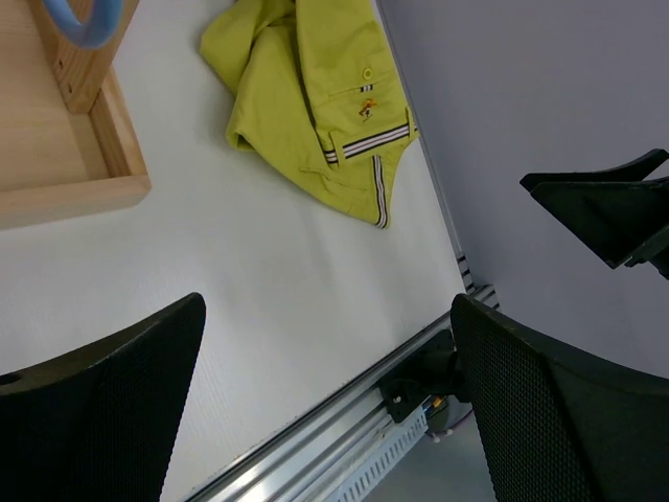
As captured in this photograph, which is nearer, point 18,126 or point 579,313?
point 18,126

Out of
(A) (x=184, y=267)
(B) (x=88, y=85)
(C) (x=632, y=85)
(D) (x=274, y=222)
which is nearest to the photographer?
(B) (x=88, y=85)

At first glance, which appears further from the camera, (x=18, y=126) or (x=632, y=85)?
(x=632, y=85)

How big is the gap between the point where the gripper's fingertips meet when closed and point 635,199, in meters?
0.27

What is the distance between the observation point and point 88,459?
78 millimetres

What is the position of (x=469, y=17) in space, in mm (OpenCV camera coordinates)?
(250, -439, 756)

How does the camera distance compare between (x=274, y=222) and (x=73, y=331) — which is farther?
(x=274, y=222)

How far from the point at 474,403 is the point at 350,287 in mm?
459

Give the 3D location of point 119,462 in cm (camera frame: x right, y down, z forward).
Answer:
(-4.8, 4.6, 8.9)

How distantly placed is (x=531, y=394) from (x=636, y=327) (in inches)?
31.57

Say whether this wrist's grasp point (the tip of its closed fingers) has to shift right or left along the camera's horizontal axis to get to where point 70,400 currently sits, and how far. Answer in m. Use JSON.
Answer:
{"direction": "left", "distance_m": 0.044}

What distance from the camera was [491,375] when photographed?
0.11m

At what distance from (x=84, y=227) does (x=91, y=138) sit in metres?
0.09

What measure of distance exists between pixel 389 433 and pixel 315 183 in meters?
0.37

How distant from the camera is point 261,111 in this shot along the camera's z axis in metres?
0.47

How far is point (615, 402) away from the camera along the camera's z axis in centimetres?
6.5

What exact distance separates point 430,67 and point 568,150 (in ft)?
1.03

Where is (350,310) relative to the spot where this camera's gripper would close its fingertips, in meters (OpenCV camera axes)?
(0.025, 0.061, 0.428)

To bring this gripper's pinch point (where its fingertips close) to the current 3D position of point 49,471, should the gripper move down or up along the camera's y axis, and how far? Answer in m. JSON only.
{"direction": "down", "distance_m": 0.019}

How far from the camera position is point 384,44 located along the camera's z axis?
0.56 meters

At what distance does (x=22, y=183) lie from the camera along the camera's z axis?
1.116 ft

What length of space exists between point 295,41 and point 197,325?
1.556ft

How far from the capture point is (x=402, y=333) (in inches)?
25.41

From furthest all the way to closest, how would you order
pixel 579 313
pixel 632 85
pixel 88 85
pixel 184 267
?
pixel 579 313 → pixel 632 85 → pixel 184 267 → pixel 88 85

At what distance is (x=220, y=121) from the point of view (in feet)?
1.60

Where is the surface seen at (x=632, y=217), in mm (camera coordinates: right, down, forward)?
(216, -26, 294)

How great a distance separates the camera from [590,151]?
69.2 centimetres
